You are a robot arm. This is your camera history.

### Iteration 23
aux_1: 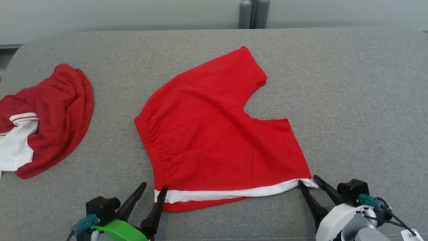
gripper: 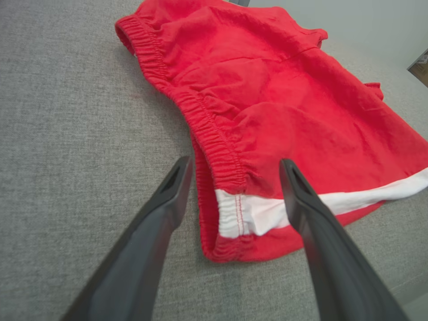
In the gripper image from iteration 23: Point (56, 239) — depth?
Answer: Around 103mm
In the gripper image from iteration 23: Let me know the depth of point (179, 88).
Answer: Around 153mm

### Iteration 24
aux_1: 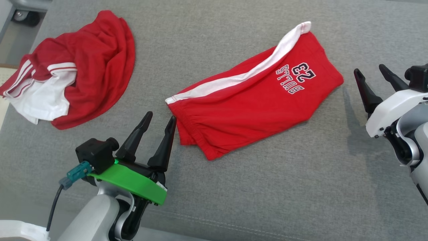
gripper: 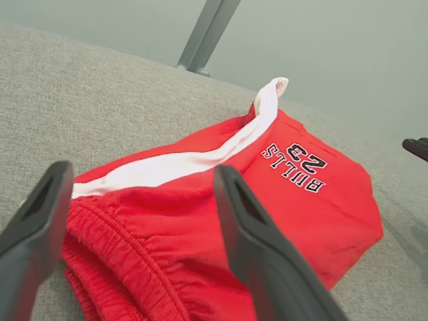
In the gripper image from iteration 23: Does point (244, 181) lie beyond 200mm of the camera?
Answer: No
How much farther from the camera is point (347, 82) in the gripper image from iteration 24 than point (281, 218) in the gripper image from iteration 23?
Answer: 770mm

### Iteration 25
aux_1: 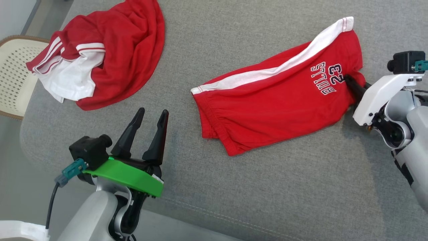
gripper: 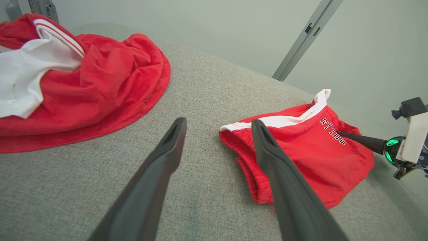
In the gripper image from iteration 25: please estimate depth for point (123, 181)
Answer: Around 144mm
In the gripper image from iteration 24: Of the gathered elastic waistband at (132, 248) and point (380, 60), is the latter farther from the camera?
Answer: Yes
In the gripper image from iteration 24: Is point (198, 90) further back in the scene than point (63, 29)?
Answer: No
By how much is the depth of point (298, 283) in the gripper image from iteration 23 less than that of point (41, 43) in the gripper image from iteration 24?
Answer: 184mm
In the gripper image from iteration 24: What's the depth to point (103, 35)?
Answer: Around 627mm
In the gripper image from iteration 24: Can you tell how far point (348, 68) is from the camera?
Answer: Around 876mm
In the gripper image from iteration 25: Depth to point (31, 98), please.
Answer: Around 129mm
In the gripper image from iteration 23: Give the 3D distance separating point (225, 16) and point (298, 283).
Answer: Around 240mm
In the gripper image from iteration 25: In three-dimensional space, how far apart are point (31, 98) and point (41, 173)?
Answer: Around 63mm
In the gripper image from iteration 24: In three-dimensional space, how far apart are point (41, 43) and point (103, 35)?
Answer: Around 333mm
